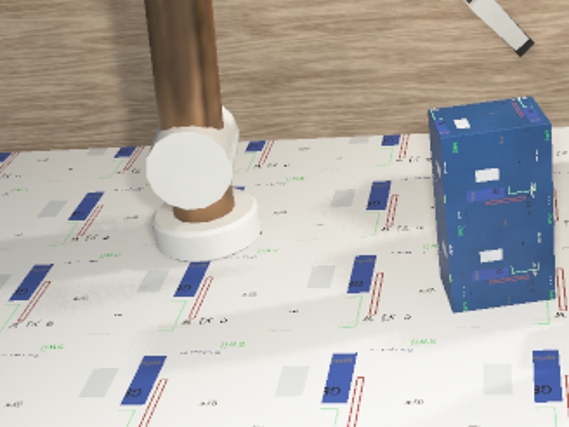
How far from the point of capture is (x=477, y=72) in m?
1.496

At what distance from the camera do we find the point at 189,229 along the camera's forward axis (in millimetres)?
1127

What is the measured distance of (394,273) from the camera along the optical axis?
106.8 centimetres

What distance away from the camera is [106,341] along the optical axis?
3.368ft

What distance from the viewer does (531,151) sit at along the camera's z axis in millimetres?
924

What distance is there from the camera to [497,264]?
0.971 m

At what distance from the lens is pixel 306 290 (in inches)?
41.74
